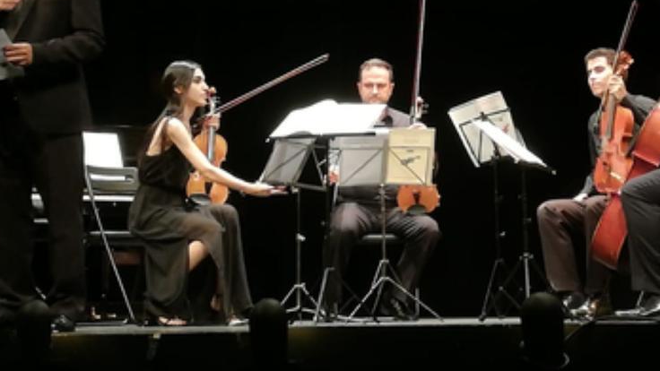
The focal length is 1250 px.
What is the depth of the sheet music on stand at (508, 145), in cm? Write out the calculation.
Endpoints: (473, 122), (552, 170)
Actual size ≈ 39.6 cm
Apparent size = sqrt((552 - 473)^2 + (170 - 122)^2) = 92 px
Distance from the camera = focal length * actual size / apparent size = 1250 * 39.6 / 92 = 538.0 cm
